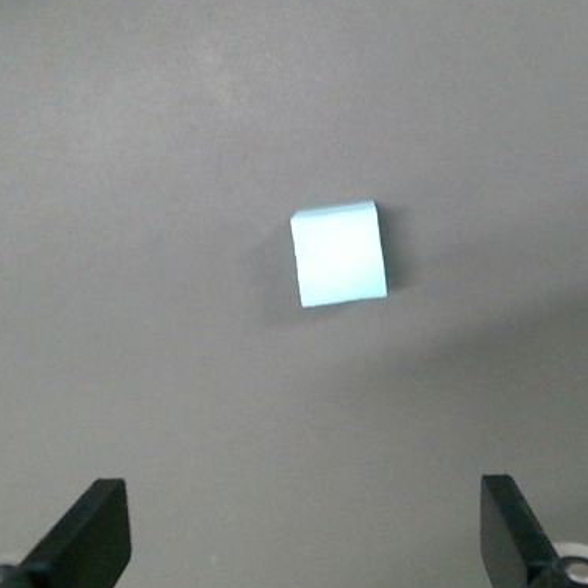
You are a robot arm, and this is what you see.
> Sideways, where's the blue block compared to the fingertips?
0.2 inches right to line up with the blue block.
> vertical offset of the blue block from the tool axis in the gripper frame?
Move 2.8 inches up.
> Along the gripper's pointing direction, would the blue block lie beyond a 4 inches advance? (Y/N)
Y
